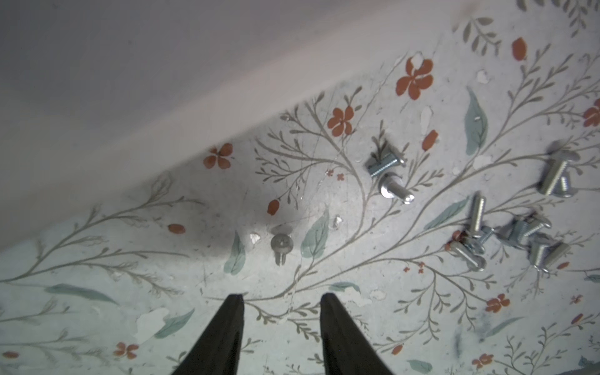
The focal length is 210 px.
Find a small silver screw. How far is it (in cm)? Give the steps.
Pixel: (390, 160)
Edges: (368, 170), (400, 157)
Size in pixels = sqrt((400 - 368)**2 + (170 - 157)**2) = 35 px
True size ~ 1.8 cm
Distance from the camera = focal length * true size / size in pixels = 210 * 1.8 / 35 = 10.8 cm
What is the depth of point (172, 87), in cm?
8.4
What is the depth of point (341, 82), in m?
0.089
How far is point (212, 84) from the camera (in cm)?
8.5
